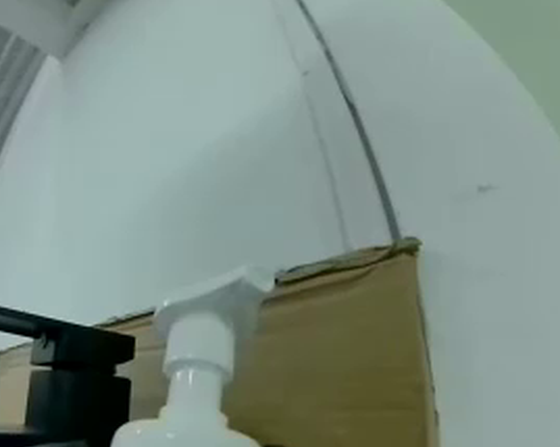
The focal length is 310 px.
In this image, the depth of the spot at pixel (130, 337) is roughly 5.7 inches.
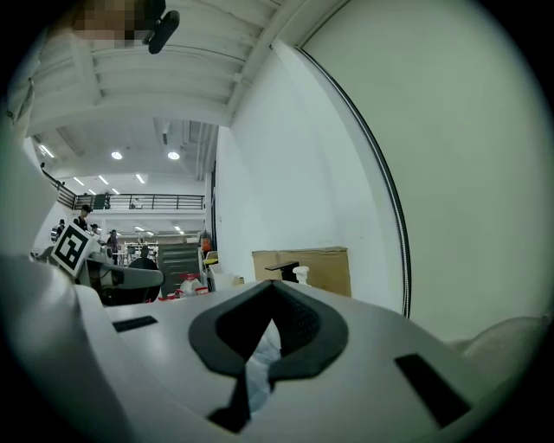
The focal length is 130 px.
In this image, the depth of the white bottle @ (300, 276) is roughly 11.0 inches.
